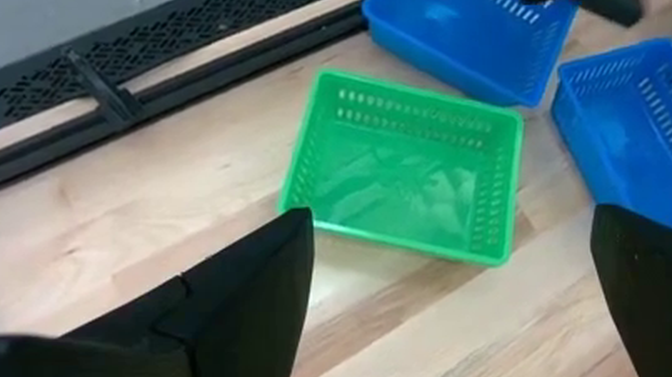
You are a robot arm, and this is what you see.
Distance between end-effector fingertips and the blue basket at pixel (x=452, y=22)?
40.1 centimetres
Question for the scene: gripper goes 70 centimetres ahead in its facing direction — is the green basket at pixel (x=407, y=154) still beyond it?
no
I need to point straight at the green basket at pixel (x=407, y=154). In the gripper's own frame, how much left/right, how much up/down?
left: 0.8 centimetres, down: 10.7 centimetres
